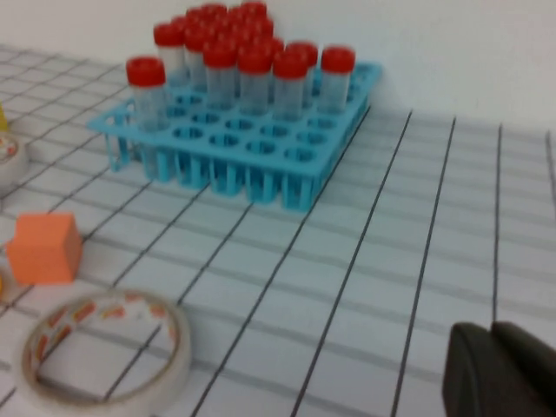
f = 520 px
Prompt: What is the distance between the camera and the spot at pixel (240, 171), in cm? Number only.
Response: 42.5

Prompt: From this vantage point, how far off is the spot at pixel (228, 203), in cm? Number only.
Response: 42.8

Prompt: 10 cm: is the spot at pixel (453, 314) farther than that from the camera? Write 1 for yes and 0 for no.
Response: 1

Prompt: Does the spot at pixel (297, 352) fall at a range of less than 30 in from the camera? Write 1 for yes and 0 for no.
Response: 1

